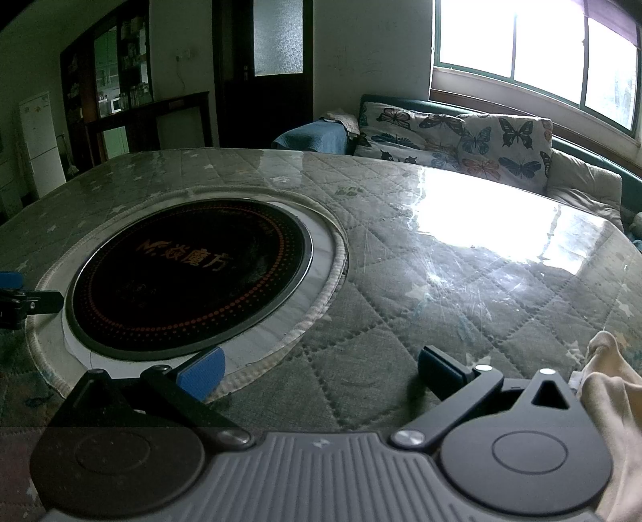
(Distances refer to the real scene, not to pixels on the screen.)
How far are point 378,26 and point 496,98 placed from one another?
1.139 meters

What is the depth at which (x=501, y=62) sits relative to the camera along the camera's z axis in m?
1.658

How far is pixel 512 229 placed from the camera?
28.5cm

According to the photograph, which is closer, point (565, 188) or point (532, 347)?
point (532, 347)

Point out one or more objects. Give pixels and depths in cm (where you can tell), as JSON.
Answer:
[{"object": "butterfly-print sofa", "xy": [462, 137], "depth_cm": 139.9}, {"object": "round black cooktop", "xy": [189, 277], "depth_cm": 22.0}, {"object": "cream garment", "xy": [614, 406]}]

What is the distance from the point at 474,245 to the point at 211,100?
8.442 feet

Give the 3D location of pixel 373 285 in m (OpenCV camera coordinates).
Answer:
(0.035, 0.005, 0.208)

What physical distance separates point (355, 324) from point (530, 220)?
0.976ft

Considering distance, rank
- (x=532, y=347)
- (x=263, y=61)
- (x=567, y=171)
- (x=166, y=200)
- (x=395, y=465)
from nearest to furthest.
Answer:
1. (x=395, y=465)
2. (x=532, y=347)
3. (x=166, y=200)
4. (x=567, y=171)
5. (x=263, y=61)

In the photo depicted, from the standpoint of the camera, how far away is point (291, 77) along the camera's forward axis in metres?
1.931

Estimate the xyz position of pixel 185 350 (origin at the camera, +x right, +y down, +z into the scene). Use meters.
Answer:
(-0.083, 0.044, 0.162)

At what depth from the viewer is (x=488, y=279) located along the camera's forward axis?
0.213 meters

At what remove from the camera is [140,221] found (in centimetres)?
30.2

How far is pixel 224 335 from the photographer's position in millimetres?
173

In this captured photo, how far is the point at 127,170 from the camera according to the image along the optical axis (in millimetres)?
499

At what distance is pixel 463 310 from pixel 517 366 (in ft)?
0.183

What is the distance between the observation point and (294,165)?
0.438 meters

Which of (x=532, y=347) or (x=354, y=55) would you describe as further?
(x=354, y=55)
